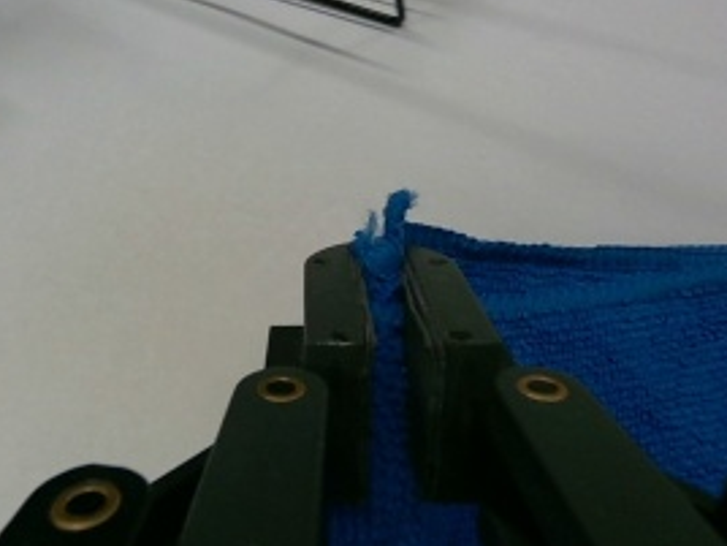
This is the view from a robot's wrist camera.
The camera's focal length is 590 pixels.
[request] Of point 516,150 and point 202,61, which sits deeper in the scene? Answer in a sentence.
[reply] Of the two, point 516,150 and point 202,61, the farther is point 202,61.
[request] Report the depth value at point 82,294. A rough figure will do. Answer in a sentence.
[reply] Point 82,294 lies at roughly 9 in from the camera.
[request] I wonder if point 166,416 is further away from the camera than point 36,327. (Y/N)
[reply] N
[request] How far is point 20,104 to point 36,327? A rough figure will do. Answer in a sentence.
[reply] In the real scene, point 20,104 and point 36,327 are separated by 6 in, point to point.
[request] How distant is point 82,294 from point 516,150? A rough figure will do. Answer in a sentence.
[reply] A straight line from point 516,150 to point 82,294 would be 7 in long.
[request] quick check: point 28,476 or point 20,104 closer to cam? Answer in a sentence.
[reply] Between point 20,104 and point 28,476, the nearer to the camera turns out to be point 28,476.
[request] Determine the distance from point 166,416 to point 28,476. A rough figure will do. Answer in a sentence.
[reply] Point 28,476 lies at a distance from point 166,416 of about 2 in.
